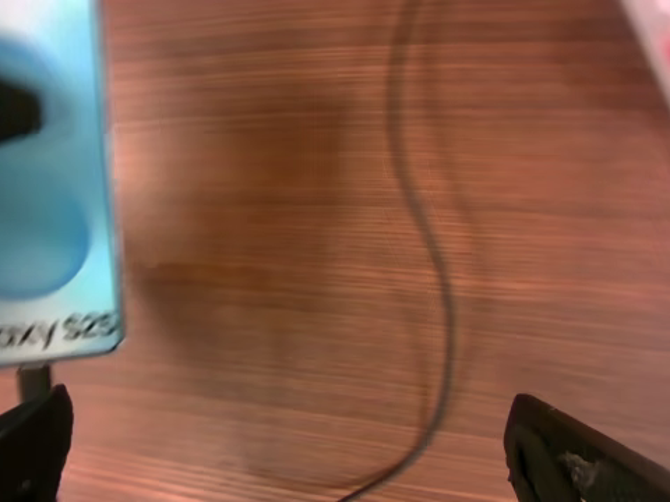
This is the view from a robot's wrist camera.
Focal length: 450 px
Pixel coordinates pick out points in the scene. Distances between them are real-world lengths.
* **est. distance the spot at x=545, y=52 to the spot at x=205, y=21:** 0.216 meters
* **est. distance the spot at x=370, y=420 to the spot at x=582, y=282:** 0.148 meters
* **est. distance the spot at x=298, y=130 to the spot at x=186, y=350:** 0.165 meters
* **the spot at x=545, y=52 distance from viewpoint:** 0.278 meters
